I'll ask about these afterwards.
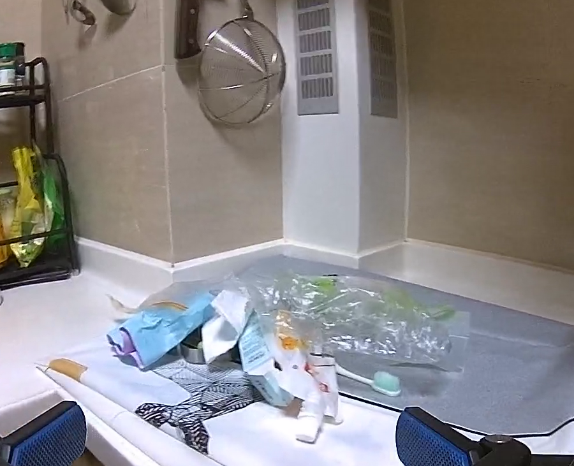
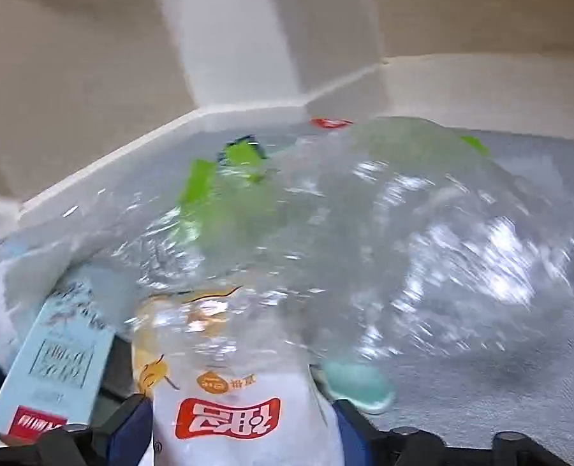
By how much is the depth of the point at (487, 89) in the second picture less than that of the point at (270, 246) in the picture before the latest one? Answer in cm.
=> 33.9 cm
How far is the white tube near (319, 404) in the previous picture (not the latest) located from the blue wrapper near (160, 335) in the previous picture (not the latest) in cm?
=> 17.3 cm
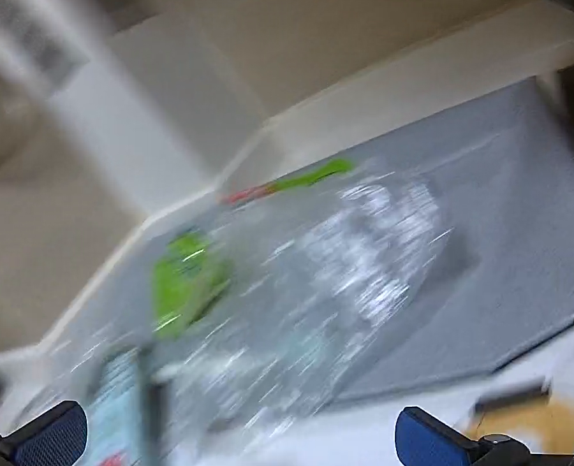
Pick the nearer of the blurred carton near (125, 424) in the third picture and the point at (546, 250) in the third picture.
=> The point at (546, 250) in the third picture
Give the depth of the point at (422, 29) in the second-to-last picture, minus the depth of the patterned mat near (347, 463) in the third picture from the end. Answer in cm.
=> 13.5 cm
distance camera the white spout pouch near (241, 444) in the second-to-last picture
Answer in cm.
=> 11.6 cm
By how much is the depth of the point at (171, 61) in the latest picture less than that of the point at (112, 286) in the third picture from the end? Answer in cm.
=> 21.8 cm
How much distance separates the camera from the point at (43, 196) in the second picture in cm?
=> 39.6 cm
